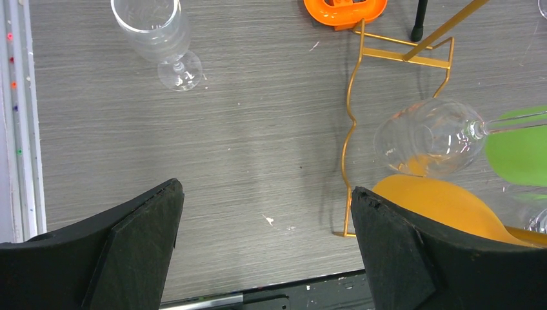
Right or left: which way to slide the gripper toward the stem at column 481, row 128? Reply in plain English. With the gripper as reference, the stem at column 481, row 128 sits to the right.
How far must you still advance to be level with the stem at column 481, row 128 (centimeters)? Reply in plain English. For the fingertips to be even with the stem at column 481, row 128, the arm must advance 6.0 cm.
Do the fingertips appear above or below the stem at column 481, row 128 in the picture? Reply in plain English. The fingertips appear below the stem at column 481, row 128 in the picture.
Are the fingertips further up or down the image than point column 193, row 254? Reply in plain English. In the image, the fingertips appear further up.
